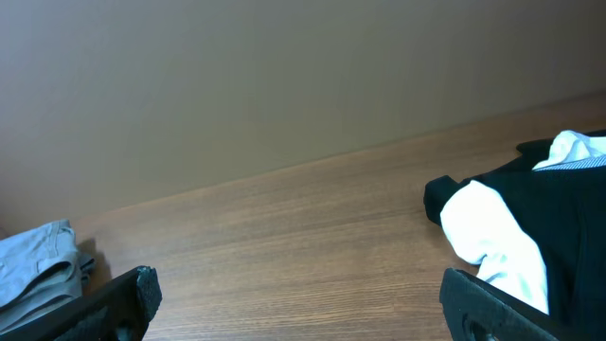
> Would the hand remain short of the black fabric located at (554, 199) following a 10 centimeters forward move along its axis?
Yes
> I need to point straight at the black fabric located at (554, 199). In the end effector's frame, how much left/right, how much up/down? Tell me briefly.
It's 26.4 centimeters to the right and 8.9 centimeters down.
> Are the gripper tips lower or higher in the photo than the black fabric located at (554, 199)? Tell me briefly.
The gripper tips are lower in the photo.
